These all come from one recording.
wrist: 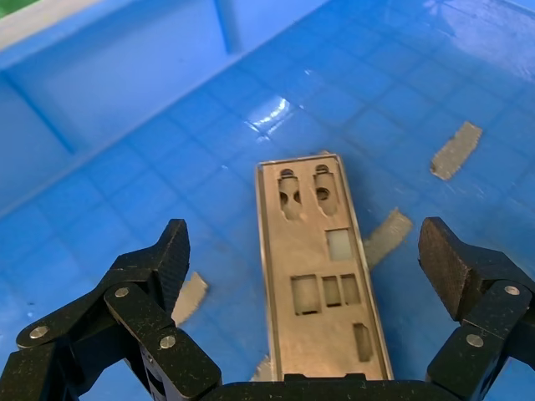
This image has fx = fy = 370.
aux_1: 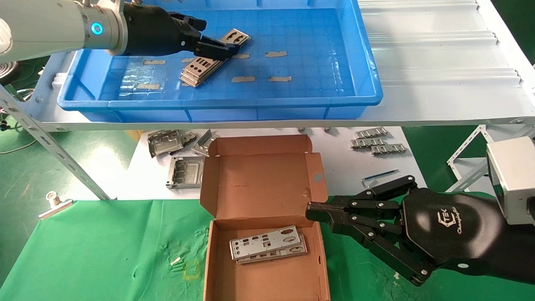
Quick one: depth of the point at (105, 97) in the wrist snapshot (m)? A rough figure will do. 0.20 metres
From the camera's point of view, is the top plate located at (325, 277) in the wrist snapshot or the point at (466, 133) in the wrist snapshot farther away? the point at (466, 133) in the wrist snapshot
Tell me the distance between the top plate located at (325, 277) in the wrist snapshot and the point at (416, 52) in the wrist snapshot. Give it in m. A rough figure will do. 0.18 metres
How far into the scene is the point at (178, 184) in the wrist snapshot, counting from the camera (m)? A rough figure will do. 0.21 metres
